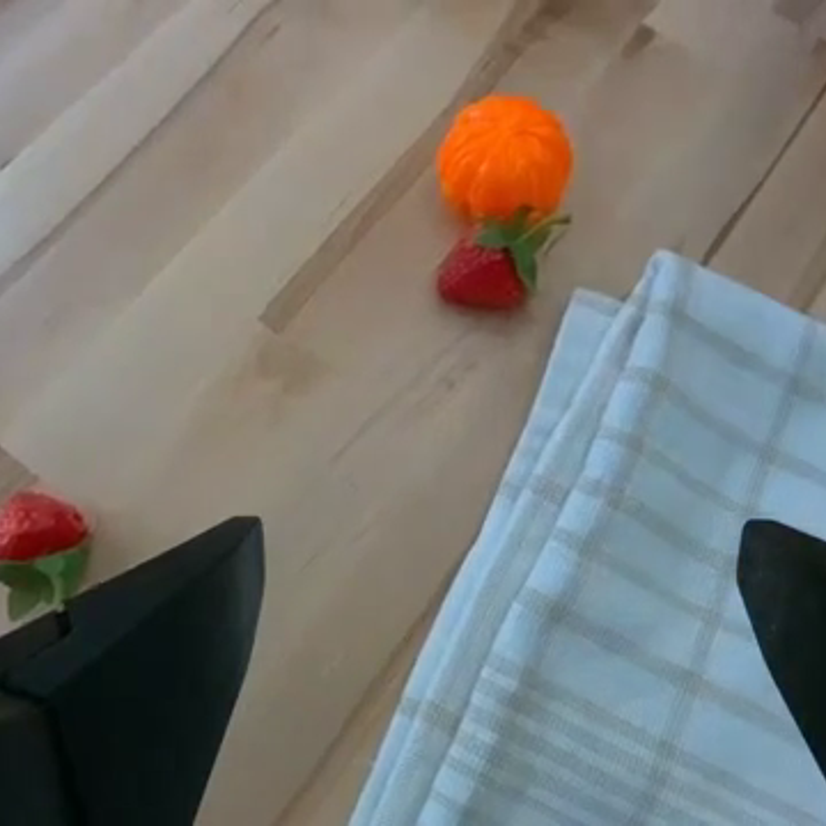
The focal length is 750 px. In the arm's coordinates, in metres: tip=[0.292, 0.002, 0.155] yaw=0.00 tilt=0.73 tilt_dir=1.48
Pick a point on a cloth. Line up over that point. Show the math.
Cloth: at (593, 712)
Where the gripper would land: (437, 640)
Gap right in the image ≈ 0.047 m
Gap up in the image ≈ -0.022 m
Image right, in the arm's axes = (cos(yaw), sin(yaw)) = (cos(0.00), sin(0.00)) = (1.000, 0.000)
Image up, in the arm's axes = (-sin(yaw), cos(yaw)) = (0.000, 1.000)
Move = gap right × image right + gap up × image up = 0.047 × (1.000, 0.000) + (-0.022) × (0.000, 1.000) = (0.047, -0.022) m
Goal = tip + move = (0.292, 0.002) + (0.047, -0.022) = (0.339, -0.020) m
Distance to move = √(0.047² + (-0.022)²) = 0.052 m
Already lined up (within 0.02 m)? 0.052 ≥ 0.02, so no
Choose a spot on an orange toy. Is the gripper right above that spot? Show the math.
Orange toy: at (505, 159)
Where the gripper would land: (437, 640)
Gap right in the image ≈ 0.024 m
Gap up in the image ≈ 0.171 m
Image right, in the arm's axes = (cos(yaw), sin(yaw)) = (cos(0.00), sin(0.00)) = (1.000, 0.000)
Image up, in the arm's axes = (-sin(yaw), cos(yaw)) = (0.000, 1.000)
Move = gap right × image right + gap up × image up = 0.024 × (1.000, 0.000) + 0.171 × (0.000, 1.000) = (0.024, 0.171) m
Goal = tip + move = (0.292, 0.002) + (0.024, 0.171) = (0.316, 0.173) m
Distance to move = √(0.024² + 0.171²) = 0.173 m
Lined up (within 0.02 m)? 0.173 ≥ 0.02, so no
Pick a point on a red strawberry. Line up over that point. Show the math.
Red strawberry: at (35, 535)
Where the gripper would land: (437, 640)
Gap right in the image ≈ -0.131 m
Gap up in the image ≈ 0.032 m
Image right, in the arm's axes = (cos(yaw), sin(yaw)) = (cos(0.00), sin(0.00)) = (1.000, 0.000)
Image up, in the arm's axes = (-sin(yaw), cos(yaw)) = (0.000, 1.000)
Move = gap right × image right + gap up × image up = -0.131 × (1.000, 0.000) + 0.032 × (0.000, 1.000) = (-0.131, 0.032) m
Goal = tip + move = (0.292, 0.002) + (-0.131, 0.032) = (0.161, 0.034) m
Distance to move = √((-0.131)² + 0.032²) = 0.135 m
Already lined up (within 0.02 m)? 0.135 ≥ 0.02, so no
